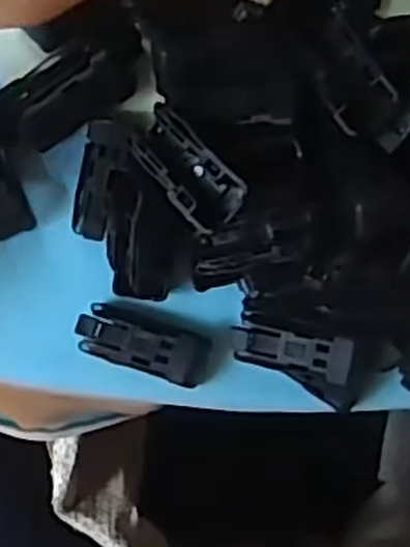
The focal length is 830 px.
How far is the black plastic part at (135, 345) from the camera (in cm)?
30.7
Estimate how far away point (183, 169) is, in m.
0.258
